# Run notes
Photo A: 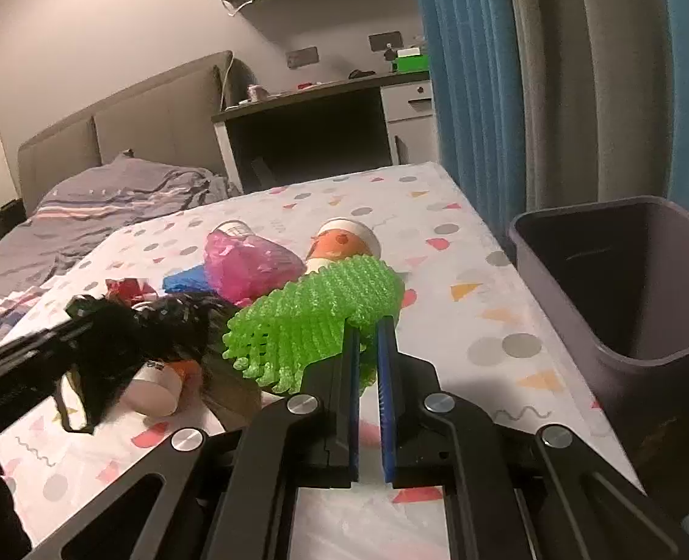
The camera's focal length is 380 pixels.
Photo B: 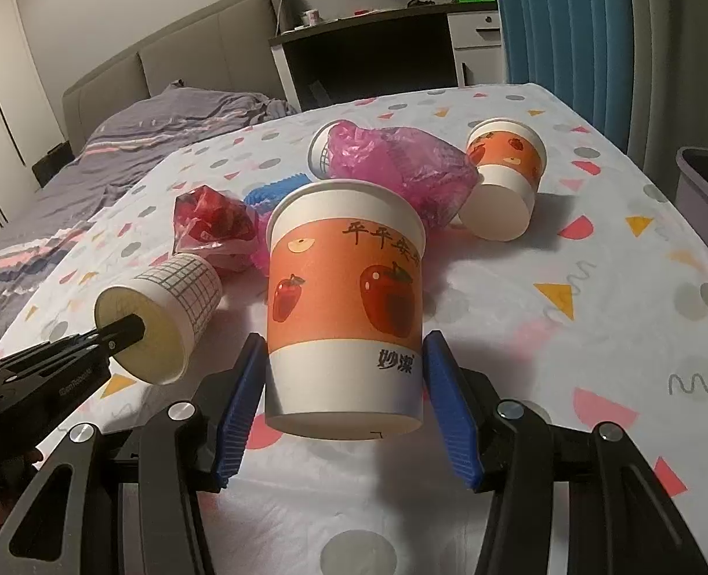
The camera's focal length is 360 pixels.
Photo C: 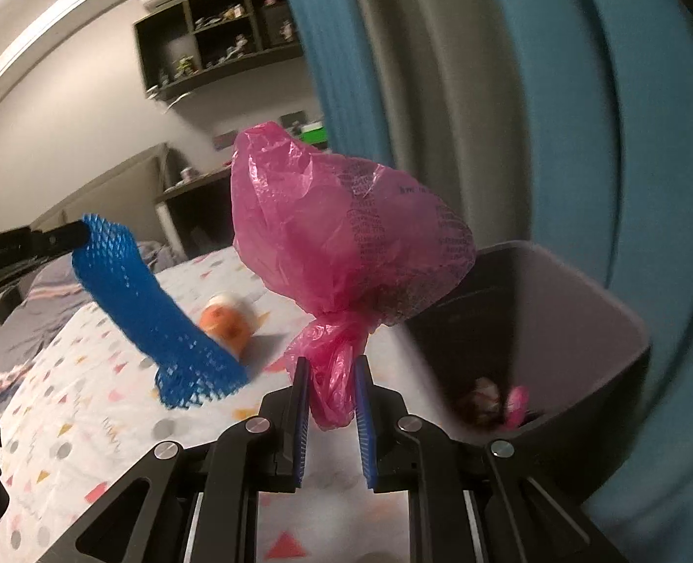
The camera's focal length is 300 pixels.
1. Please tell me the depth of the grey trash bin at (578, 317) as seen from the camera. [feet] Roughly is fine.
1 ft.
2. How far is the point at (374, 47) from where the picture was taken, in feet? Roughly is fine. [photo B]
4 ft.
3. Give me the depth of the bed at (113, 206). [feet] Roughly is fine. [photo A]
5 ft.
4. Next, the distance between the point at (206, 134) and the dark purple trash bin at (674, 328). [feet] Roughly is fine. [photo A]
6 ft.
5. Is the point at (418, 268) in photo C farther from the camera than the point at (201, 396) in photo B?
Yes.
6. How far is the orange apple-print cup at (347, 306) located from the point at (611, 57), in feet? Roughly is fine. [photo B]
2 ft.
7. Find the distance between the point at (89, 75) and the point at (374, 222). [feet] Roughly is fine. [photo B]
9 ft.
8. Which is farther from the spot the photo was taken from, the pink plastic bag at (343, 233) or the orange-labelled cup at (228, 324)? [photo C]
The orange-labelled cup.
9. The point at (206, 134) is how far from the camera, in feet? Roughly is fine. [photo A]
6 ft.
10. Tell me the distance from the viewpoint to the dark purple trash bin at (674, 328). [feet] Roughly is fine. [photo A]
1 ft.
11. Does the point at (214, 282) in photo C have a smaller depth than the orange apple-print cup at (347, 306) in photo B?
No.
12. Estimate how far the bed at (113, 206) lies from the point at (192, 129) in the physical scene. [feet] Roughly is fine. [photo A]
2 ft.
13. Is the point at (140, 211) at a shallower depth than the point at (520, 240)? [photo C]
No.
